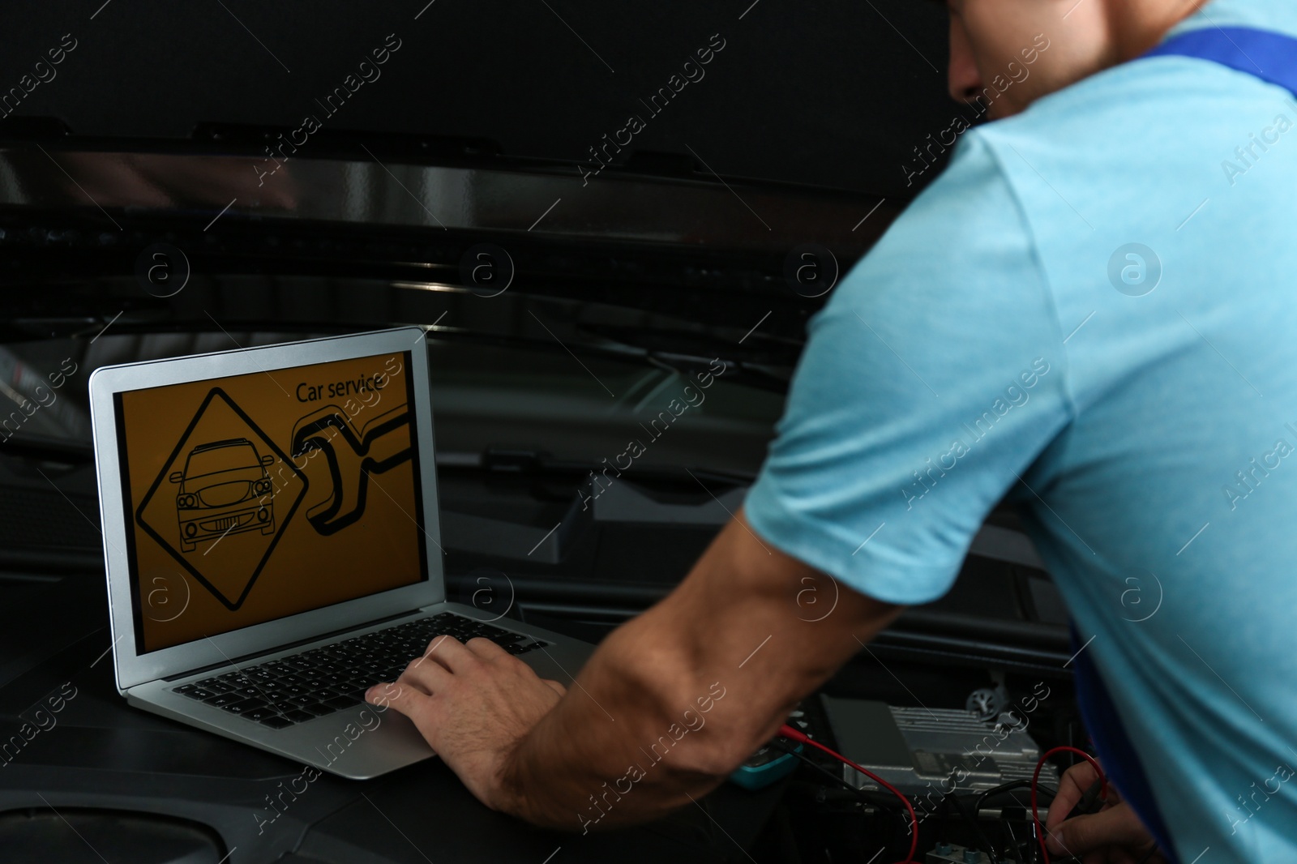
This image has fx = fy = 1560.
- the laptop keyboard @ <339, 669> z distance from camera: 1.19 m
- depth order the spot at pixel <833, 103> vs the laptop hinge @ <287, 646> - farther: The spot at pixel <833, 103>
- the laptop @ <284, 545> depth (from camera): 1.23 m
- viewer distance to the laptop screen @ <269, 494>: 1.22 m
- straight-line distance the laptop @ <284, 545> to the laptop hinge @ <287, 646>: 0.08 m
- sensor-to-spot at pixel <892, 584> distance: 0.78 m
